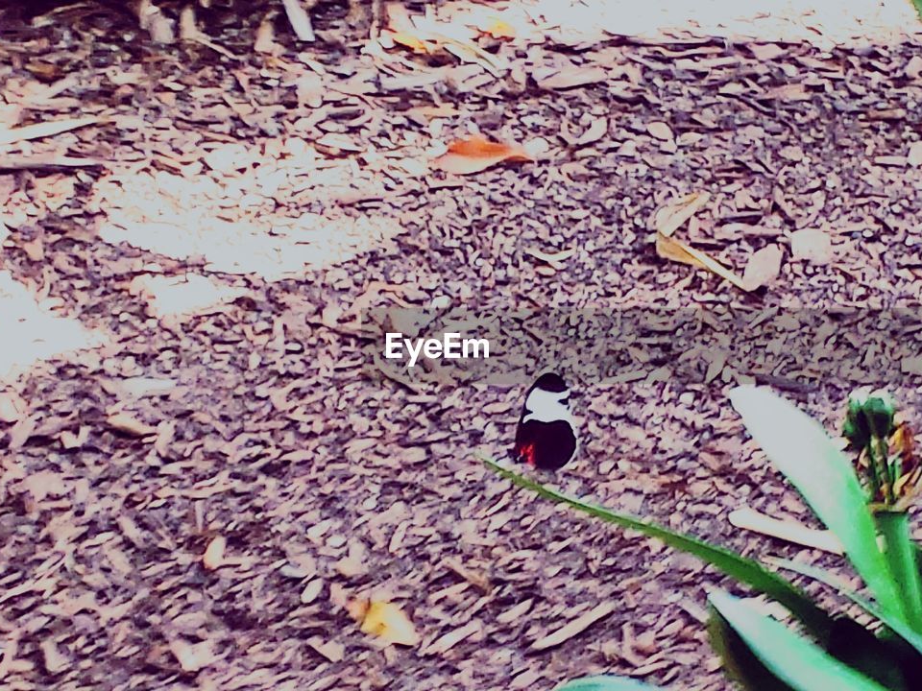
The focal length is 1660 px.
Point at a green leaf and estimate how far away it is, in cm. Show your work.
Pixel: (695, 549)
Endpoints: (484, 458), (831, 620)
Size in the image = sqrt((831 - 484)**2 + (620 - 458)**2) = 383 px
Real size ~ 36.3 cm
Distance = focal length * real size / size in the image = 1660 * 36.3 / 383 = 157.3 cm
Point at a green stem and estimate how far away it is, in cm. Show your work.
Pixel: (902, 560)
Endpoints: (888, 512), (919, 622)
Size in the image = sqrt((919 - 888)**2 + (622 - 512)**2) = 114 px
Real size ~ 11.3 cm
Distance = focal length * real size / size in the image = 1660 * 11.3 / 114 = 164.5 cm
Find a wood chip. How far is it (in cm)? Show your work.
Pixel: (572, 628)
Endpoints: (532, 650), (614, 605)
Size in the image = sqrt((614 - 532)**2 + (650 - 605)**2) = 94 px
Real size ~ 11.5 cm
Distance = focal length * real size / size in the image = 1660 * 11.5 / 94 = 203.1 cm
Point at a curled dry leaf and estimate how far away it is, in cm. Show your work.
Pixel: (681, 248)
Endpoints: (664, 205), (742, 288)
Size in the image = sqrt((742 - 664)**2 + (288 - 205)**2) = 114 px
Real size ~ 16.8 cm
Distance = focal length * real size / size in the image = 1660 * 16.8 / 114 = 244.6 cm
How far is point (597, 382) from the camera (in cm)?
226.9
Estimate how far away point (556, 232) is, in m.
2.443
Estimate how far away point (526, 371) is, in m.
2.272
